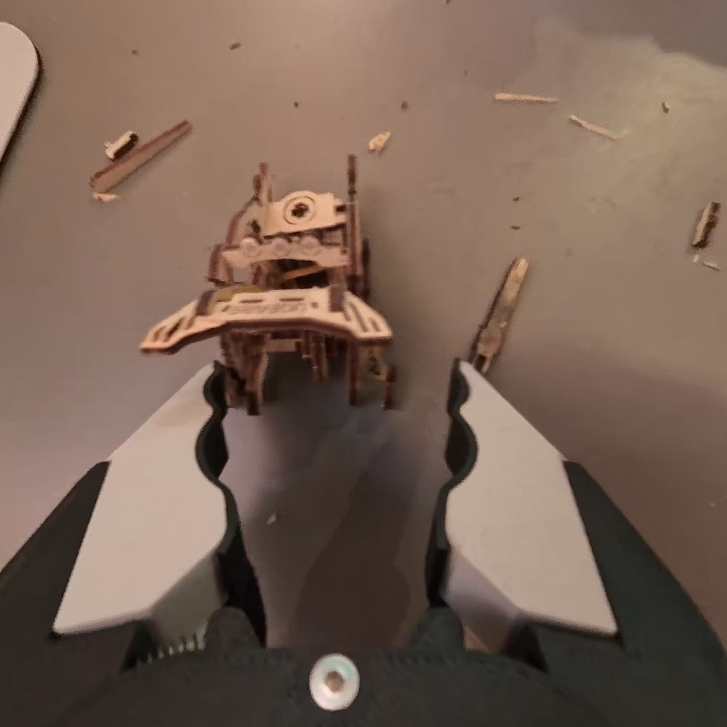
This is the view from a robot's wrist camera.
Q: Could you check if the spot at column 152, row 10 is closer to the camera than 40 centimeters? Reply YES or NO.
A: YES.
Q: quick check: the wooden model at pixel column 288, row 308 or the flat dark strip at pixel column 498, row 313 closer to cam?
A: The wooden model.
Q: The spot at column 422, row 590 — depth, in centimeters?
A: About 14.1 centimeters.
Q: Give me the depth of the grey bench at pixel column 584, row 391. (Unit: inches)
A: About 6.3 inches.
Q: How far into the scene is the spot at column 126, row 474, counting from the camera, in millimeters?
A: About 80 millimeters.
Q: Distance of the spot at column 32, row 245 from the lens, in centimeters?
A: About 18.1 centimeters.
